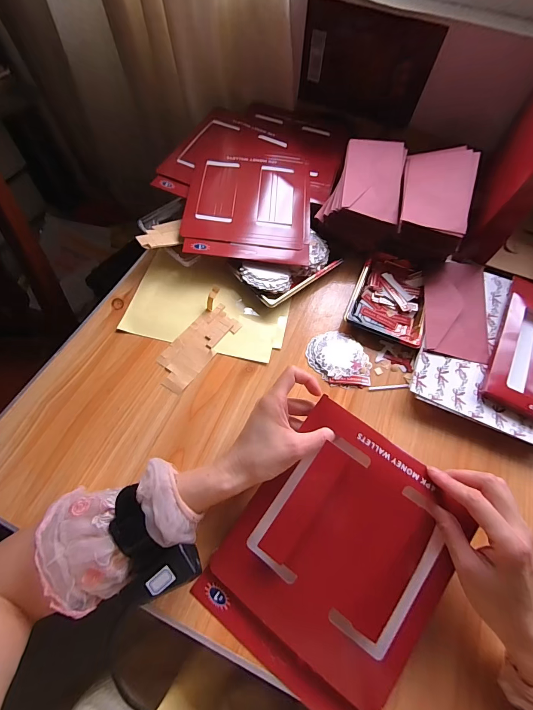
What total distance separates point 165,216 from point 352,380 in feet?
1.315

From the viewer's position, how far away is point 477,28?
52.0 centimetres

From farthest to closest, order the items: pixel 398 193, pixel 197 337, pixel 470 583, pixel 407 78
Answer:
pixel 407 78 → pixel 398 193 → pixel 197 337 → pixel 470 583

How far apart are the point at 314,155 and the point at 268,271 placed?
282 millimetres

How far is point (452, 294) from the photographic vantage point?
0.500 meters

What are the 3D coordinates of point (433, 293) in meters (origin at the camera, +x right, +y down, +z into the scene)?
(0.254, -0.094, 0.504)

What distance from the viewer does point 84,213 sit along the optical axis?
1.091m

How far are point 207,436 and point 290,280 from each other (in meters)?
0.270

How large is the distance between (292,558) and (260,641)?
0.280 ft

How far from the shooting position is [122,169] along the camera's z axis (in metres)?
0.978

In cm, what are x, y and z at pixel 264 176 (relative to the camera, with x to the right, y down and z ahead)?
(-0.4, -31.6, 57.8)

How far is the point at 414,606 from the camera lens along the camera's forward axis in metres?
0.308

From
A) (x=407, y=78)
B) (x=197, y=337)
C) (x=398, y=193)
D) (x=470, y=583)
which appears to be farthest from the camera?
(x=407, y=78)

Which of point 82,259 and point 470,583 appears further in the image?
point 82,259

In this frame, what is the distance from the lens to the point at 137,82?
2.262ft

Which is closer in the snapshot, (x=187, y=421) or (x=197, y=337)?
(x=187, y=421)

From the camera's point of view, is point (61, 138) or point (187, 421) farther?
point (61, 138)

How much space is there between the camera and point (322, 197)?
1.917 feet

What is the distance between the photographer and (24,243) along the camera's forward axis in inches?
22.92

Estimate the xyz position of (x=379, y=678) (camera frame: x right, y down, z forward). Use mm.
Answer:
(100, 289, 295)

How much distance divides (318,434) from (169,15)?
0.751 metres

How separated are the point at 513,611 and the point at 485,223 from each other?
19.35 inches

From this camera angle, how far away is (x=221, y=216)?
53.3cm
